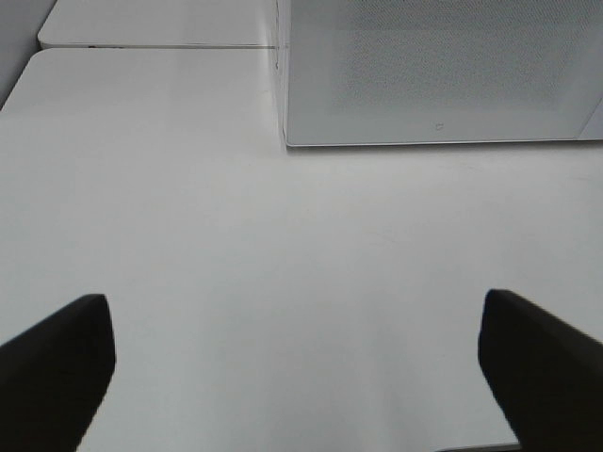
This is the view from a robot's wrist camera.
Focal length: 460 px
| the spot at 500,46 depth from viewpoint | 442 mm |
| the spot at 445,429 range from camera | 335 mm |
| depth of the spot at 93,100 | 592 mm |
